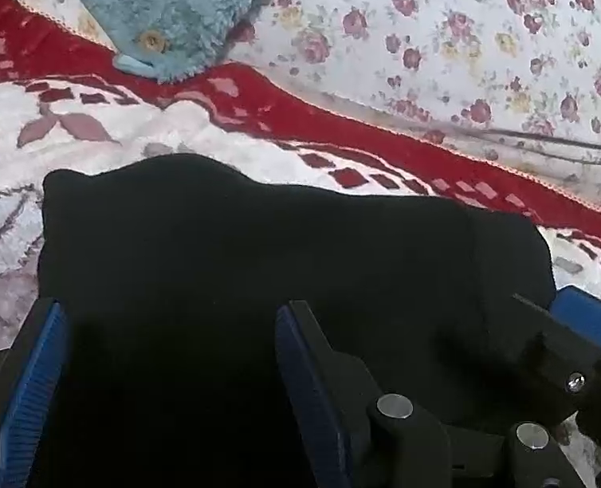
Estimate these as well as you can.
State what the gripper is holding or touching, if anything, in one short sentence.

The gripper doesn't clearly hold anything, but its fingers are over the dark fabric and may be touching it.

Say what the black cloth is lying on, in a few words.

A red and white patterned blanket.

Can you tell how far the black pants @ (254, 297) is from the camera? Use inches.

6.7 inches.

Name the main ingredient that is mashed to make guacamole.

Avocado.

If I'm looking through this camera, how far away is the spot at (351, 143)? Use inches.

17.0 inches.

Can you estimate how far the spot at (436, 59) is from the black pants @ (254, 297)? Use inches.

15.6 inches.

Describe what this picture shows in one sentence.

A dark piece of fabric lies on a red and white patterned blanket, with a fluffy teal item and floral fabric behind it and gripper fingers in the foreground.

